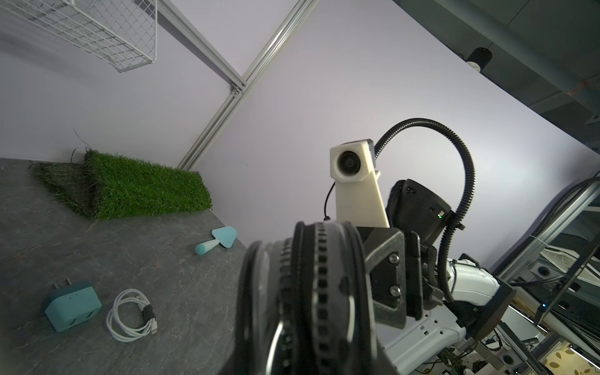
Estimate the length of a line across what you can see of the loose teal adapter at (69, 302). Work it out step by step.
Real size ≈ 5.1 cm
Opposite edges: (61, 286), (80, 323)
Size in the image = √((80 − 61)² + (323 − 286)²) = 42 px
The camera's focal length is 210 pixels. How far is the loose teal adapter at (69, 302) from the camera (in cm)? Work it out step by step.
Depth = focal length × real size / size in the image = 210 × 5.1 / 42 = 25.5 cm
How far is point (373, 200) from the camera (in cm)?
16.3
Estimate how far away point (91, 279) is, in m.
0.334
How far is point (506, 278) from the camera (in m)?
0.636
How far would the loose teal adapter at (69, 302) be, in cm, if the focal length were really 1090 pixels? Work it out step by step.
Depth = focal length × real size / size in the image = 1090 × 5.1 / 42 = 132.4 cm
